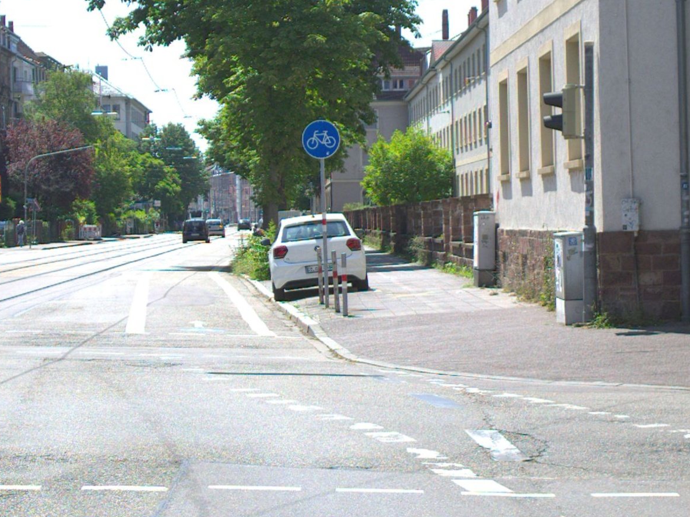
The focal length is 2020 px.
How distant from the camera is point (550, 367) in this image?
66.7 ft

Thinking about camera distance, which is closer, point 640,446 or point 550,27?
point 640,446

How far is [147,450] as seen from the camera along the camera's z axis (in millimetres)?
12646

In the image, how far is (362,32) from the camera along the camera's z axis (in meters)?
52.5

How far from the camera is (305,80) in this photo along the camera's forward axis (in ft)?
166

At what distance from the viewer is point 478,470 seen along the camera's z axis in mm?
12370

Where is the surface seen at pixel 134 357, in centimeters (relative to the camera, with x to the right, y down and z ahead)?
(-227, 106, 2174)

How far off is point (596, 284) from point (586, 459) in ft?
36.7

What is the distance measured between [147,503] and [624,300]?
1338 centimetres

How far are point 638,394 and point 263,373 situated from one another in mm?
4003

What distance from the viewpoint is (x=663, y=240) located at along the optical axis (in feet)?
76.2

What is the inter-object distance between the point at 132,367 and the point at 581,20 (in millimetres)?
9061

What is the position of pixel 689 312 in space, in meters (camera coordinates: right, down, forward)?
(3.92, 0.61, 23.16)

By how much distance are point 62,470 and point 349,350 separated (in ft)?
39.8

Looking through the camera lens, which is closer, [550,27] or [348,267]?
[550,27]

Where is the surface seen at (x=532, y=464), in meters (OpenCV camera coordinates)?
(1.17, 1.28, 12.67)

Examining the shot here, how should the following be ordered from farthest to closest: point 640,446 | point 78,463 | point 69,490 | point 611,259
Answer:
1. point 611,259
2. point 640,446
3. point 78,463
4. point 69,490

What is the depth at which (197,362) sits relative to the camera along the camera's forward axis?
2118cm

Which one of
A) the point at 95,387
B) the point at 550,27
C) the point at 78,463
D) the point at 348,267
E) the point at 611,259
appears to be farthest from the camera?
the point at 348,267

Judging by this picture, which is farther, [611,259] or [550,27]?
[550,27]

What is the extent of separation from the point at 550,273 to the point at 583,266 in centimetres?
557

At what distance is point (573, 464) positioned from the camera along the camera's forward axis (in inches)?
496

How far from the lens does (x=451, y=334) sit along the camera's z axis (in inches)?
959
